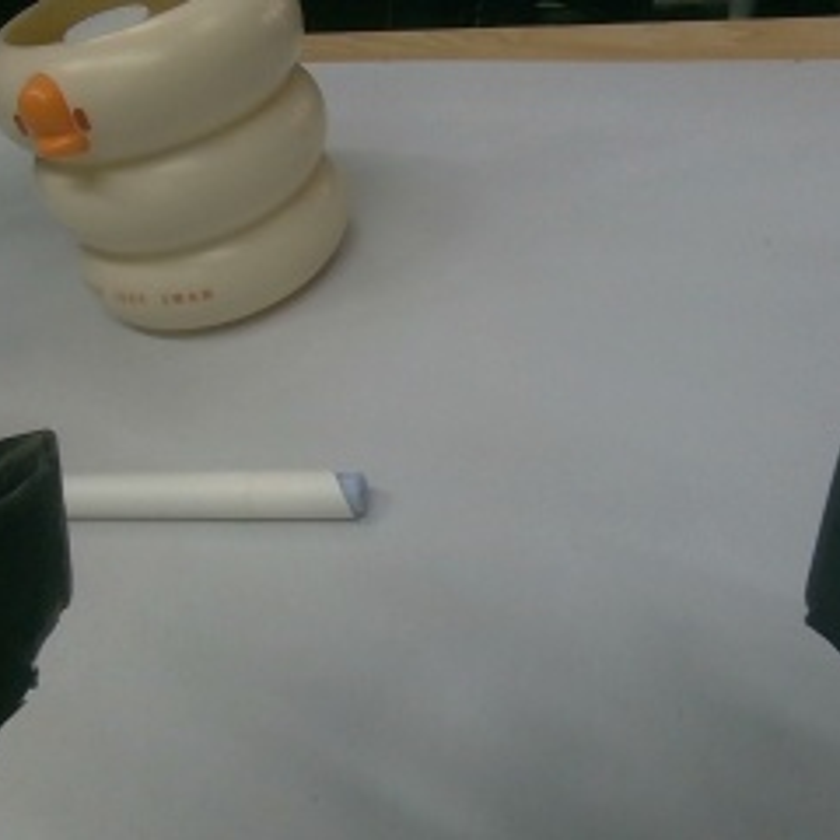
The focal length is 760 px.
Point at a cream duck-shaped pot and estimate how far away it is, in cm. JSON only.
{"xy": [162, 113], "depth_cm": 21.1}
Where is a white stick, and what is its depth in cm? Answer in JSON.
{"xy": [316, 495], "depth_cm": 19.3}
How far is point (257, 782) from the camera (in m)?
0.156
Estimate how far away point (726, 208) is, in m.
0.255
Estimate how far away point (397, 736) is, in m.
0.156
